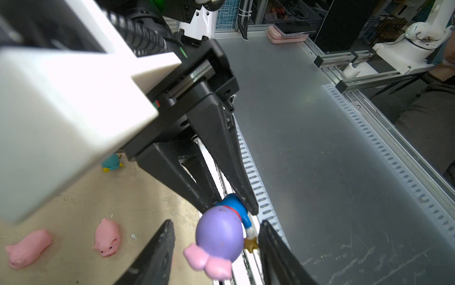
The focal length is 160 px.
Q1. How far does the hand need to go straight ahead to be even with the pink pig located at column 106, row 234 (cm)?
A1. 9.5 centimetres.

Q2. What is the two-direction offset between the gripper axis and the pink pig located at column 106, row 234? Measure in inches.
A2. Left 6.5 inches, down 5.6 inches.

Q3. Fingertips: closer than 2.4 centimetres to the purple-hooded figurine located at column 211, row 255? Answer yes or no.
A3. Yes.

